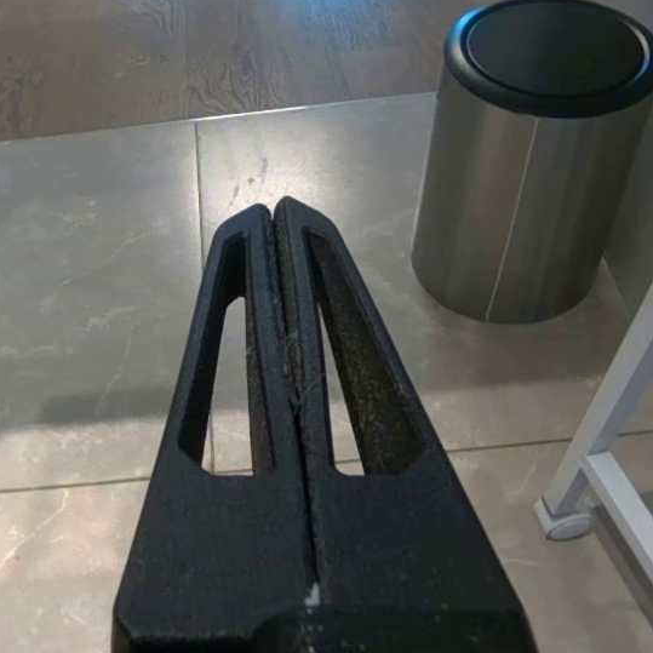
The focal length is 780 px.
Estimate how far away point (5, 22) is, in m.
1.472
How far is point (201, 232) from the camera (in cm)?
105.3
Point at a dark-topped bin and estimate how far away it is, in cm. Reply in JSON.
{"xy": [542, 155], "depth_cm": 74.8}
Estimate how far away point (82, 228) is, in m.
1.089
